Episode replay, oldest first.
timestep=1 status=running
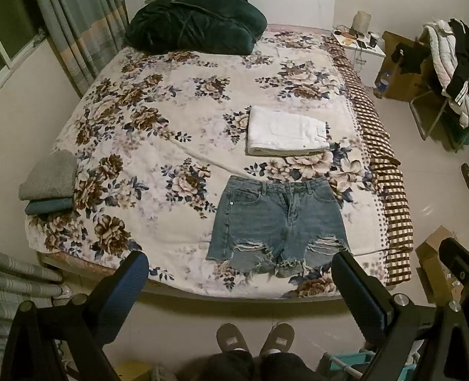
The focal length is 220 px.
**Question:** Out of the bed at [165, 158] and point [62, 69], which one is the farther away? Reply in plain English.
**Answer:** Point [62, 69] is further away.

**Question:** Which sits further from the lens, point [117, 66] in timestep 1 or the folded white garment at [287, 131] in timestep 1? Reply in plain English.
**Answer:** Point [117, 66] in timestep 1, it's more distant.

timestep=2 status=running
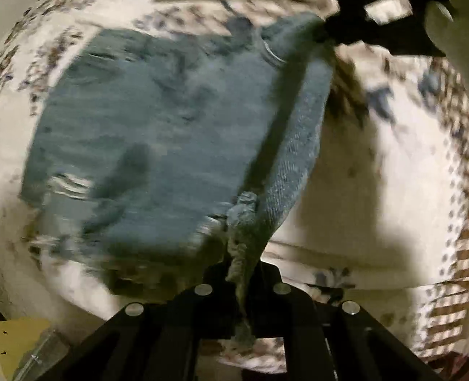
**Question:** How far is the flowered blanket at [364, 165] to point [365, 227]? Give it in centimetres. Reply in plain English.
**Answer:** Close to 7.6cm.

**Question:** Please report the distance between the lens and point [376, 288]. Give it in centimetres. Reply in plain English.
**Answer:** The depth is 22.4cm.

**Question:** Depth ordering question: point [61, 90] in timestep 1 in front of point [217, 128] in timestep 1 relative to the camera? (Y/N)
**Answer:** N

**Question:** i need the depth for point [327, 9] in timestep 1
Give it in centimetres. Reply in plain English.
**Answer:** I'd say 130.1cm.

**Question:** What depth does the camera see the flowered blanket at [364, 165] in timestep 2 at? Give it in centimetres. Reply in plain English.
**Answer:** Looks like 24.3cm.

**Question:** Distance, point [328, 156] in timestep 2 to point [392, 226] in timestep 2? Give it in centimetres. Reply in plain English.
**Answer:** That's roughly 12.8cm.

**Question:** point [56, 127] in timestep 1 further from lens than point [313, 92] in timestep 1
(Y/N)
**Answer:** Y

